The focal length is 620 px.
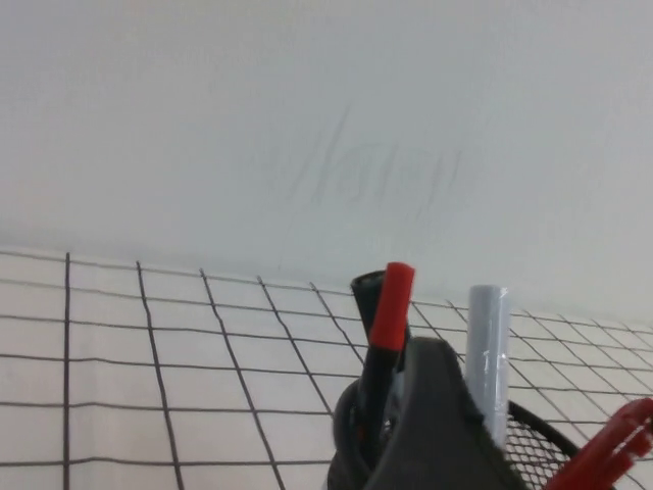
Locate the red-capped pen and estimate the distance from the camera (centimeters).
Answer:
(390,306), 18.6 centimeters

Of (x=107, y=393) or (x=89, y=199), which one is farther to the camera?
(x=89, y=199)

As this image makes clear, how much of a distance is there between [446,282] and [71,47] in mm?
368

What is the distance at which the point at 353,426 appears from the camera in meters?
0.185

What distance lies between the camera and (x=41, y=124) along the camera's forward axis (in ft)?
1.350

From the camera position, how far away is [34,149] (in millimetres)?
417

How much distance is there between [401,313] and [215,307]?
0.285 meters

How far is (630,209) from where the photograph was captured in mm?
610

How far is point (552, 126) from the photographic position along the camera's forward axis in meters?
0.537

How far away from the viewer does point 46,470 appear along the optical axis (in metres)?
0.265

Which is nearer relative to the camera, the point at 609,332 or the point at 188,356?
the point at 188,356

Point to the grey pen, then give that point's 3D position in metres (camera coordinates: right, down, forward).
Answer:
(488, 342), at (0.058, 0.031, 0.214)

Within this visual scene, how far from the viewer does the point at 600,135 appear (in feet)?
1.829

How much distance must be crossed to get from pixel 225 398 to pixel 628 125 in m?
0.439

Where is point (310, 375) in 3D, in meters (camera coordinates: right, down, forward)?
(-0.006, 0.079, 0.404)

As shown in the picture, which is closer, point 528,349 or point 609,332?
point 528,349

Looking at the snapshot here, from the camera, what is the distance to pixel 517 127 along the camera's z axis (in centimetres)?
52.7

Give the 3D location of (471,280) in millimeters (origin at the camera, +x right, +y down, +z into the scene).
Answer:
(145, 25, 589)

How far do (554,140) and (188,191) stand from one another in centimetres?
31.9
